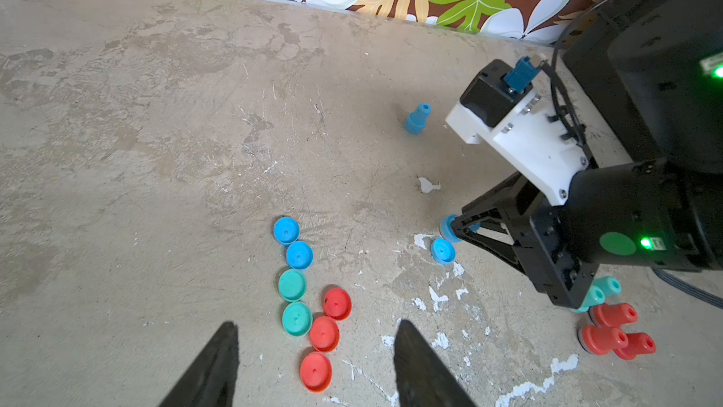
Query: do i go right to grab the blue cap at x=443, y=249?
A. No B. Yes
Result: B
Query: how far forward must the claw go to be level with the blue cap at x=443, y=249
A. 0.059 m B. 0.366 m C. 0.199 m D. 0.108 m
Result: C
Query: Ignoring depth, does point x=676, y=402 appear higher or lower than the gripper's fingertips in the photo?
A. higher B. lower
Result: B
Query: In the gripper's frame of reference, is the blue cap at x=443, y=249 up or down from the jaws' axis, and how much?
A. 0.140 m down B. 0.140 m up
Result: A
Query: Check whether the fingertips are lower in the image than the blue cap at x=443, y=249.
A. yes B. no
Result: A
